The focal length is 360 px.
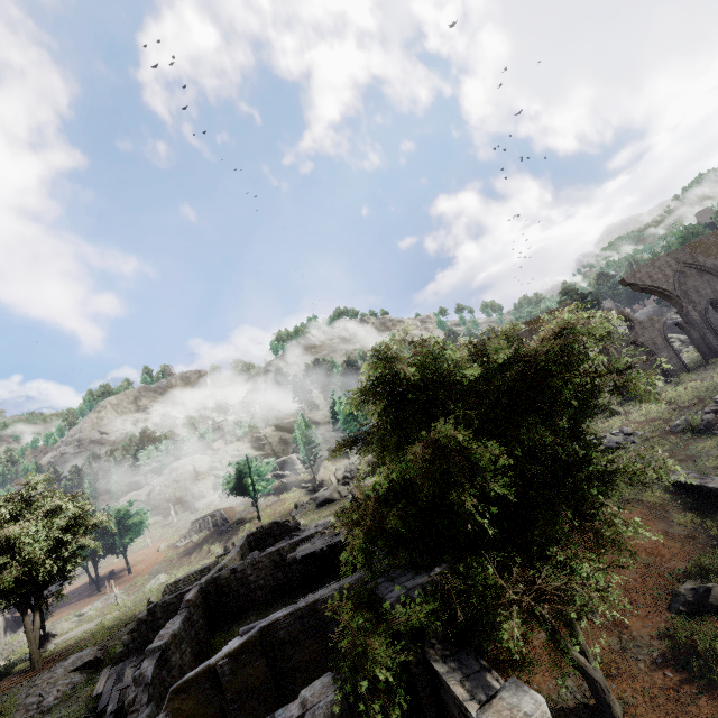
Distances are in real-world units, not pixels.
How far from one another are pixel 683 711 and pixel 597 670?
1.68m

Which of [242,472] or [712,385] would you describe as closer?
[712,385]

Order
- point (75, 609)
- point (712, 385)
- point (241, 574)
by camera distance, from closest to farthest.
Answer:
point (241, 574) < point (712, 385) < point (75, 609)

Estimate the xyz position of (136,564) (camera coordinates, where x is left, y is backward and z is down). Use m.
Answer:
(32.51, -52.41, 30.05)

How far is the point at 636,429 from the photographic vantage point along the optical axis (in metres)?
23.6

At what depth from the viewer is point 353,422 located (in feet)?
189

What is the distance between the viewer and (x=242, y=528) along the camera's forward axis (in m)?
46.9

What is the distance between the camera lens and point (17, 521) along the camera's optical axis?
74.1 feet

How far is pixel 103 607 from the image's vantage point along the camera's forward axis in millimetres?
39125

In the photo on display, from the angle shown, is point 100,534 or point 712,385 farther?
point 100,534

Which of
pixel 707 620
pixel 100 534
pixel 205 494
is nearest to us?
pixel 707 620

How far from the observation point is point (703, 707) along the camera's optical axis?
26.0 ft

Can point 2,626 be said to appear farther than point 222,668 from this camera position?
Yes

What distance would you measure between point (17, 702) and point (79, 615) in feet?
74.7

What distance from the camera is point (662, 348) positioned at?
30.4 metres

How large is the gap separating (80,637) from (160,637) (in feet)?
58.3

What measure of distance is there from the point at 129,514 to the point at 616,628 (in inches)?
2352

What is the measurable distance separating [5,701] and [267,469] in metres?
33.0

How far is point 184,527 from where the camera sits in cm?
6075

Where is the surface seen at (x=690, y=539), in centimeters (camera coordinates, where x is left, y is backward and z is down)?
(-1175, -1273, 638)

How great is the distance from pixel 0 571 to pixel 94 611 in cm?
2236

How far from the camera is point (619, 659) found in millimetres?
9672

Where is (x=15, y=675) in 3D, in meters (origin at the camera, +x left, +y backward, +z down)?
(20.77, -21.69, 19.15)
